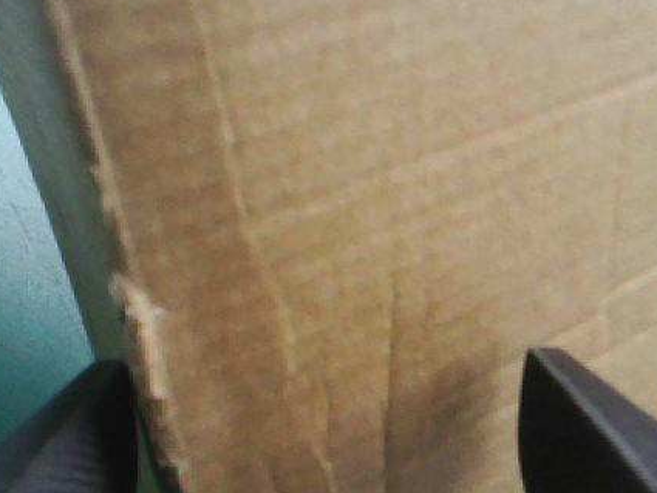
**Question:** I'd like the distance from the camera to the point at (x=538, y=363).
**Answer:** 112 millimeters.

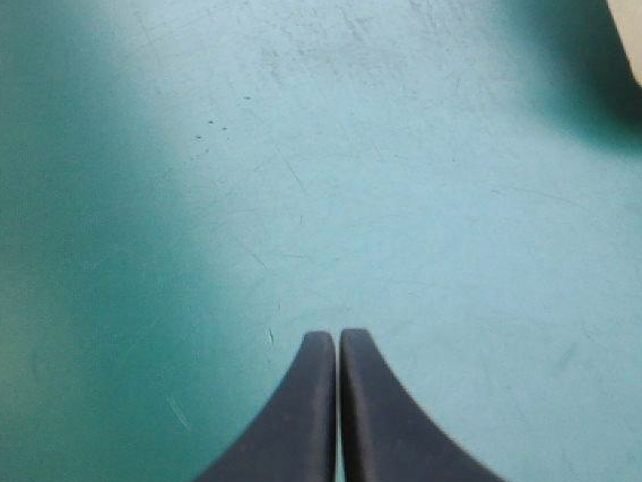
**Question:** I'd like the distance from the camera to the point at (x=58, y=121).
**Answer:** 360 millimeters.

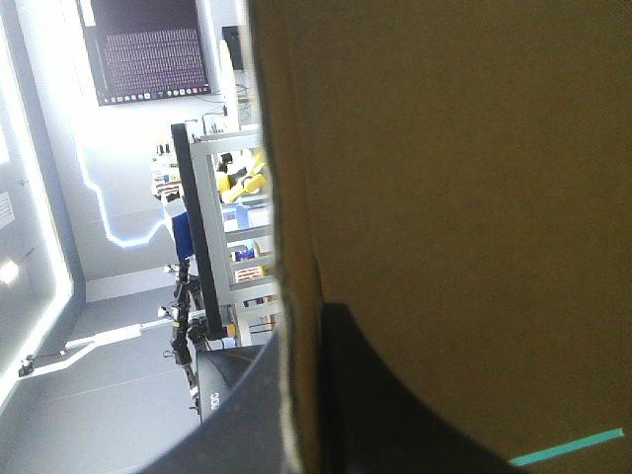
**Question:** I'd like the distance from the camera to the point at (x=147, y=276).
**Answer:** 5287 millimeters.

